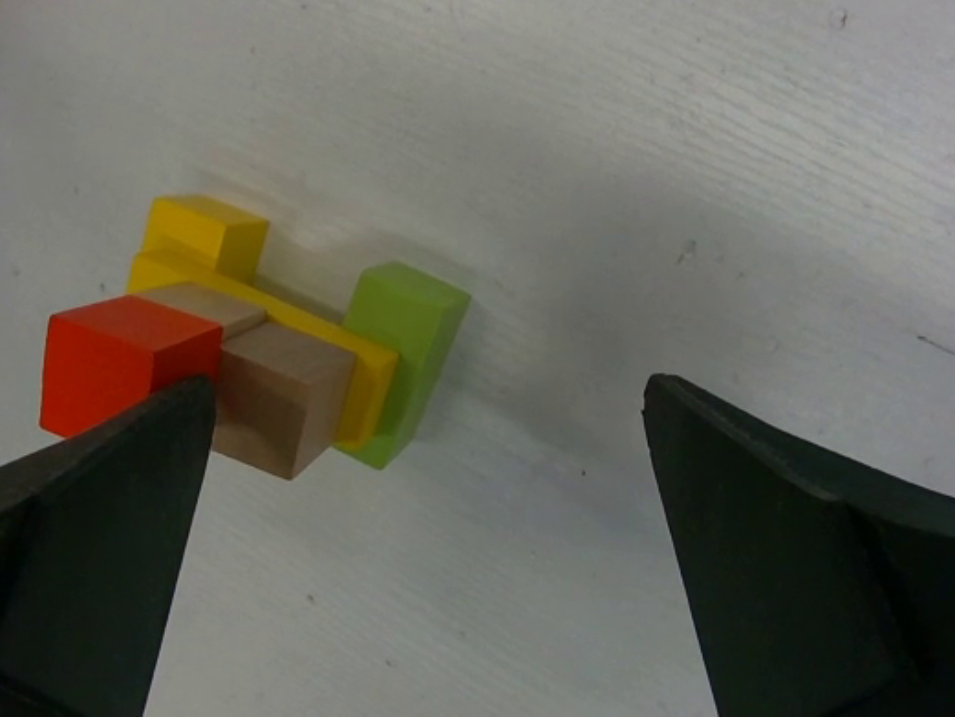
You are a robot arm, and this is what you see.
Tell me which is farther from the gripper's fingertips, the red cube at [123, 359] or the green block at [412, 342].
The red cube.
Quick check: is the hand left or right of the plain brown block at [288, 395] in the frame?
Right.
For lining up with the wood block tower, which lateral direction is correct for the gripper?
Left.
